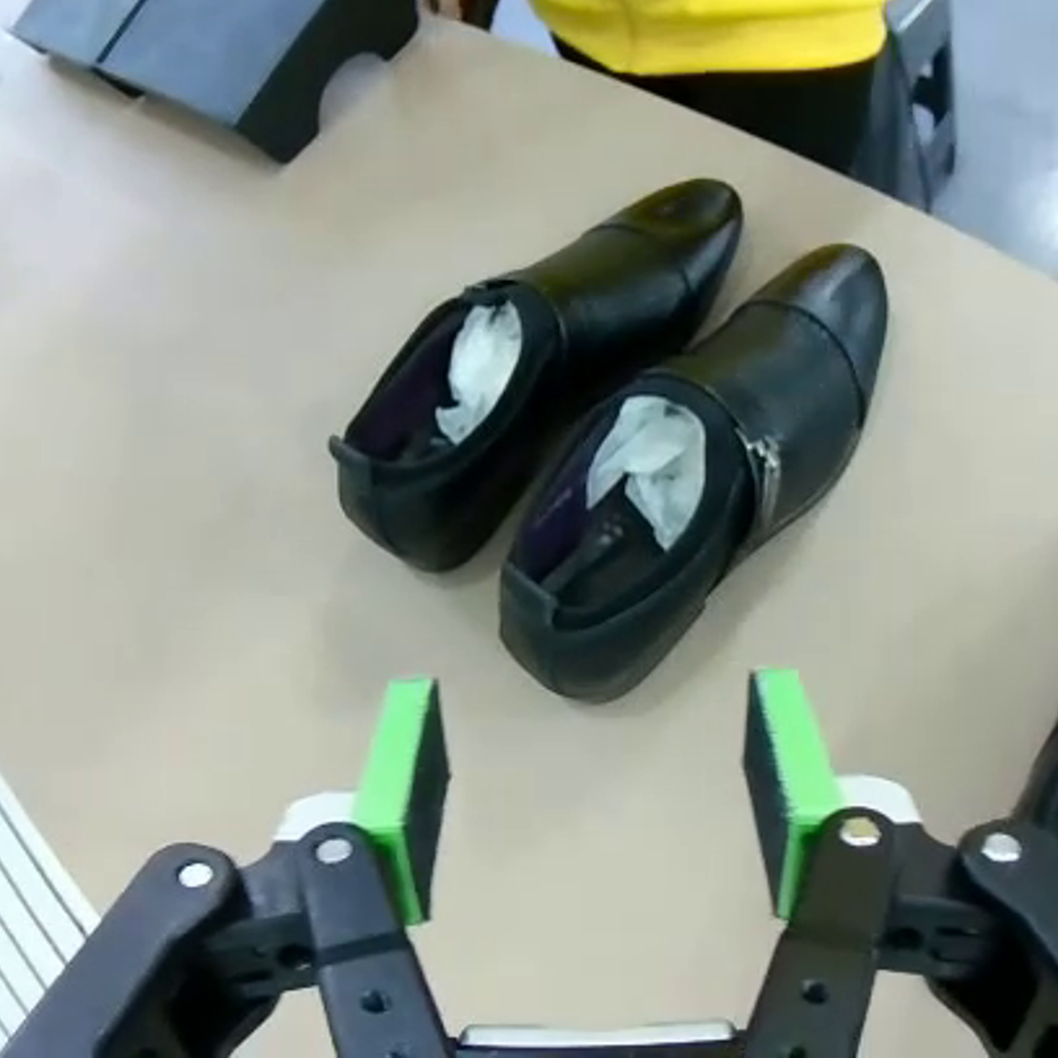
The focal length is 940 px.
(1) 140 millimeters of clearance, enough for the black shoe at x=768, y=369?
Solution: Yes.
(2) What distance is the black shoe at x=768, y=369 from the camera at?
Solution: 41.1 centimeters.
